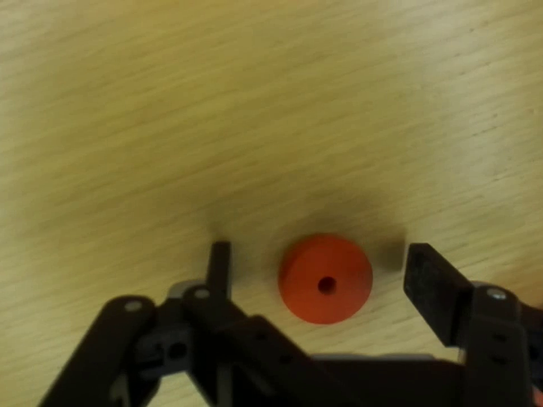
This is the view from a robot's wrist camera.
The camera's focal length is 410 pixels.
How far is point (x=517, y=353) from where the picture was taken? Tell me briefly. The camera is separated from point (x=517, y=353) by 9.3 centimeters.
How far is point (x=424, y=375) from where the picture was taken? Tell me briefly. The camera is separated from point (x=424, y=375) by 9.4 centimeters.
How far is point (x=210, y=52) from where the picture was taken? Tell me briefly. The camera is separated from point (x=210, y=52) by 13.4 centimeters.
How far is point (x=316, y=268) from where the picture was taken? Tell me briefly. The camera is separated from point (x=316, y=268) by 15.6 centimeters.
